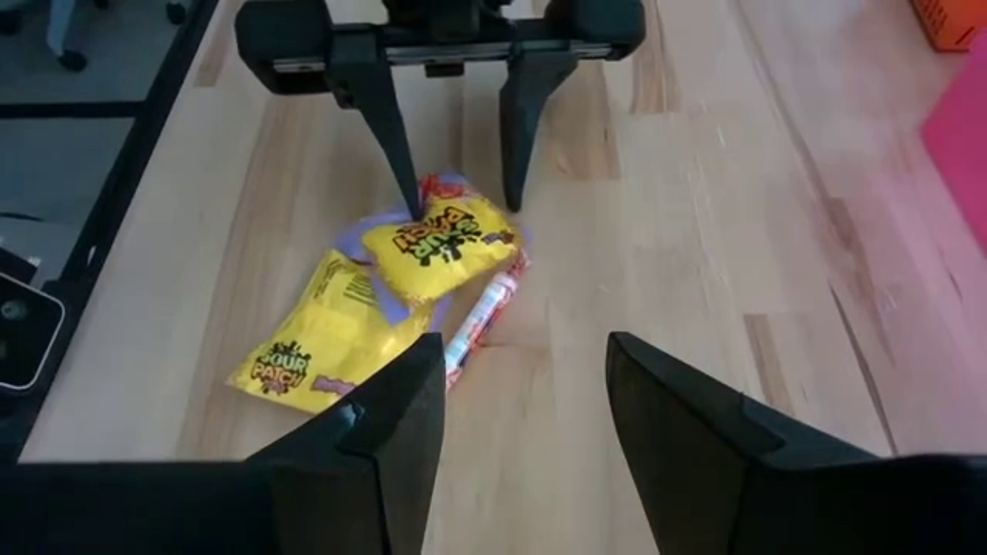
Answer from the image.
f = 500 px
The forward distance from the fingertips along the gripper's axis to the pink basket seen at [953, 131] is 159 mm.
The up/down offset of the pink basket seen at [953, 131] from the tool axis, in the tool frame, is 35 mm up.
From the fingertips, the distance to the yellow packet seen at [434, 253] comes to 125 mm.
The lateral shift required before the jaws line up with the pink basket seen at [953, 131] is 218 mm right.
